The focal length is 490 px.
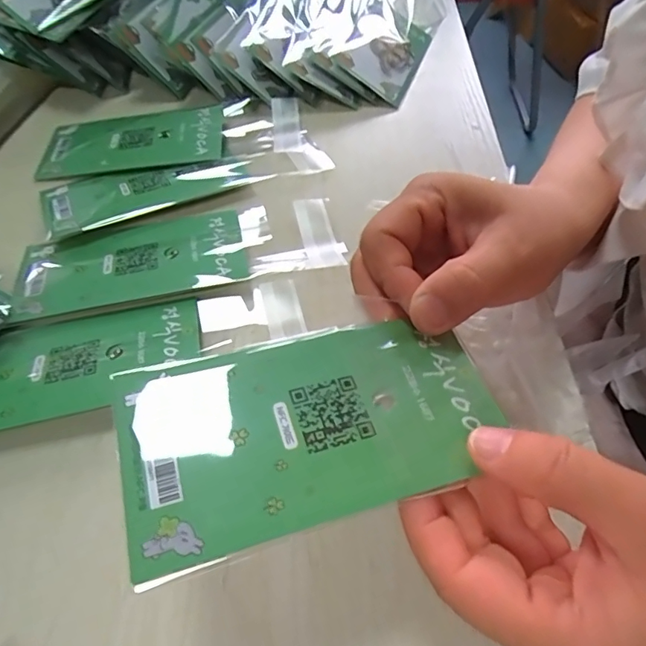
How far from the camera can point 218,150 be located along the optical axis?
0.340m

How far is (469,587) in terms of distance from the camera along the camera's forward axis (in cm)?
13.7

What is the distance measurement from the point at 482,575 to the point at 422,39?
0.462 m

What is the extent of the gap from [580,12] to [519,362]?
82.20 inches

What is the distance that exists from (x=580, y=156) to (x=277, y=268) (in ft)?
0.551

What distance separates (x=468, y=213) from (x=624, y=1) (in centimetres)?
23.4

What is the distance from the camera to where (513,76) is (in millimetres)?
1883

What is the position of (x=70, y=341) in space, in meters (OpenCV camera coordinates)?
(-0.130, 0.010, 0.252)

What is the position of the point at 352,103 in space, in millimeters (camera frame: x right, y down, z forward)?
(24, -178, 396)

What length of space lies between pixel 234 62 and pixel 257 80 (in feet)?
0.069

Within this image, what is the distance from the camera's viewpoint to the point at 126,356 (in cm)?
24.5

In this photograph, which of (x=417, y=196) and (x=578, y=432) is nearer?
(x=417, y=196)

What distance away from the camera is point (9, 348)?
25.2cm

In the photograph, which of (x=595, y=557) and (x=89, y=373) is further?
(x=89, y=373)

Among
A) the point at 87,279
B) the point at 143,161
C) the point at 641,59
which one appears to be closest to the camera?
the point at 641,59

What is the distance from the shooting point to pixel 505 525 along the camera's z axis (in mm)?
173

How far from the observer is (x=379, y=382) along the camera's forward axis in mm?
175

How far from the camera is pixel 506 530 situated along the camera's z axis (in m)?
0.172

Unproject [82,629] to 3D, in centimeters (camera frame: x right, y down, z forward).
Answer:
(-8.9, 11.3, 18.0)

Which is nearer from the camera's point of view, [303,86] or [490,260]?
[490,260]

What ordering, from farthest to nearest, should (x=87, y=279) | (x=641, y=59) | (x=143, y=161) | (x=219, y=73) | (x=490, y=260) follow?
1. (x=219, y=73)
2. (x=143, y=161)
3. (x=87, y=279)
4. (x=641, y=59)
5. (x=490, y=260)

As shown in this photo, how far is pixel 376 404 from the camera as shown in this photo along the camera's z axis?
17.0 centimetres

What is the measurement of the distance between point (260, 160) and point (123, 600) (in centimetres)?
26.7
